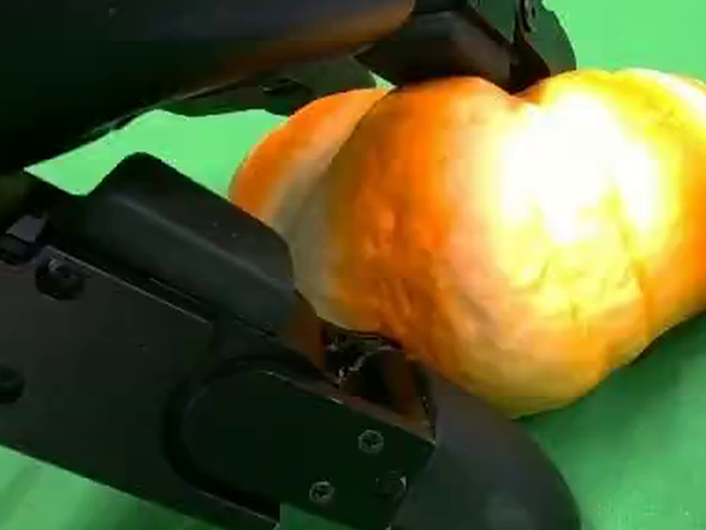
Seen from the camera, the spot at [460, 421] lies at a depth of 9.3 centimeters.
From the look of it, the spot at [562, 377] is 10.8 centimeters from the camera.
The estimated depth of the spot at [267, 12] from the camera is 7.1 centimeters.
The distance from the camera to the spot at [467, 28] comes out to 11.4 centimeters.
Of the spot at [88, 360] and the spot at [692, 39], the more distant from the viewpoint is the spot at [692, 39].
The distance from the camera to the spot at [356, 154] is 11.2 centimeters.
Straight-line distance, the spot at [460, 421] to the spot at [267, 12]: 5.4 centimeters.
